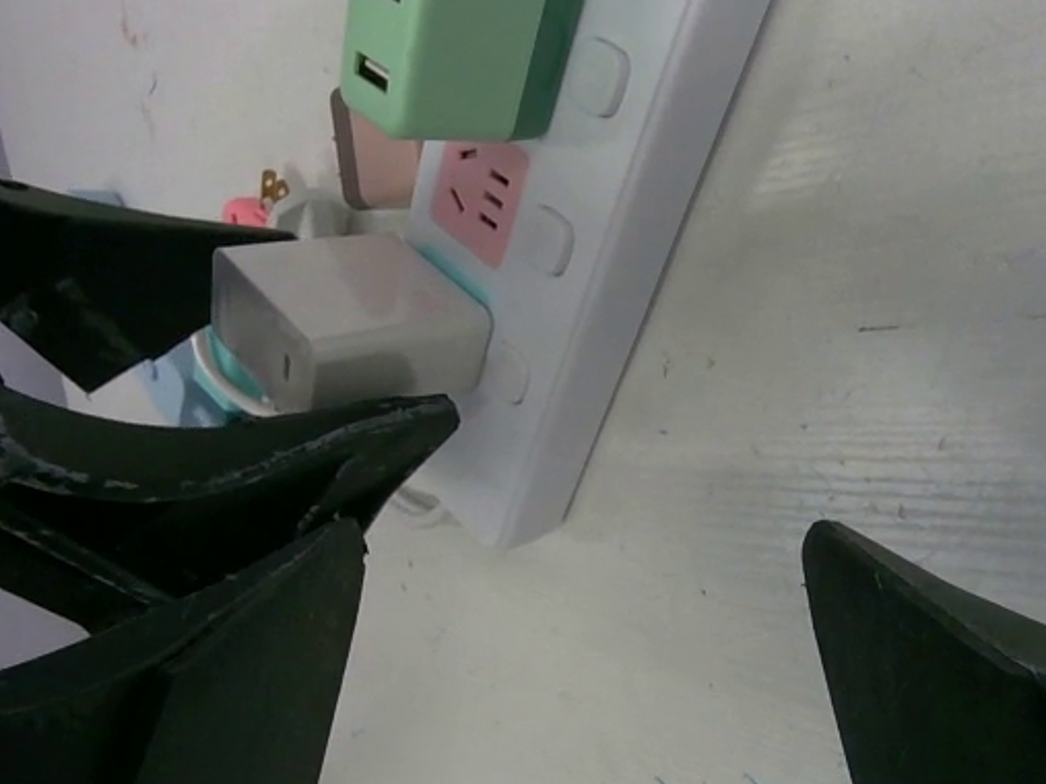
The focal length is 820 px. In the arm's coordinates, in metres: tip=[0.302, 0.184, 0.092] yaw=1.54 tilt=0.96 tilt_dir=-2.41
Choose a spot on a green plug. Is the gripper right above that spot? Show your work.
Green plug: at (461, 23)
Spot straight below the gripper: (806, 461)
Error right in the picture ~ -0.045 m
Error up in the picture ~ 0.097 m
Picture right, in the arm's axes = (cos(yaw), sin(yaw)) = (cos(1.54), sin(1.54)) = (0.031, 1.000)
Picture up, in the arm's axes = (-sin(yaw), cos(yaw)) = (-1.000, 0.031)
Move = error right * picture right + error up * picture up = -0.045 * (0.031, 1.000) + 0.097 * (-1.000, 0.031) = (-0.098, -0.042) m
Target = tip + move = (0.302, 0.184) + (-0.098, -0.042) = (0.204, 0.142) m
Length of the move = sqrt((-0.098)**2 + (-0.042)**2) = 0.107 m
Lined up (within 0.02 m)? 0.107 >= 0.02, so no
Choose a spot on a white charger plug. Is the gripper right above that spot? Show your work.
White charger plug: at (347, 318)
Spot straight below the gripper: (806, 461)
Error right in the picture ~ -0.089 m
Error up in the picture ~ 0.035 m
Picture right, in the arm's axes = (cos(yaw), sin(yaw)) = (cos(1.54), sin(1.54)) = (0.031, 1.000)
Picture up, in the arm's axes = (-sin(yaw), cos(yaw)) = (-1.000, 0.031)
Move = error right * picture right + error up * picture up = -0.089 * (0.031, 1.000) + 0.035 * (-1.000, 0.031) = (-0.038, -0.088) m
Target = tip + move = (0.302, 0.184) + (-0.038, -0.088) = (0.264, 0.096) m
Length of the move = sqrt((-0.038)**2 + (-0.088)**2) = 0.096 m
Lined up (within 0.02 m)? 0.096 >= 0.02, so no
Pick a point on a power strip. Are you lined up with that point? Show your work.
Power strip: at (677, 7)
Spot straight below the gripper: (806, 461)
Error right in the picture ~ -0.017 m
Error up in the picture ~ 0.102 m
Picture right, in the arm's axes = (cos(yaw), sin(yaw)) = (cos(1.54), sin(1.54)) = (0.031, 1.000)
Picture up, in the arm's axes = (-sin(yaw), cos(yaw)) = (-1.000, 0.031)
Move = error right * picture right + error up * picture up = -0.017 * (0.031, 1.000) + 0.102 * (-1.000, 0.031) = (-0.103, -0.014) m
Target = tip + move = (0.302, 0.184) + (-0.103, -0.014) = (0.199, 0.170) m
Length of the move = sqrt((-0.103)**2 + (-0.014)**2) = 0.104 m
Lined up (within 0.02 m)? 0.104 >= 0.02, so no
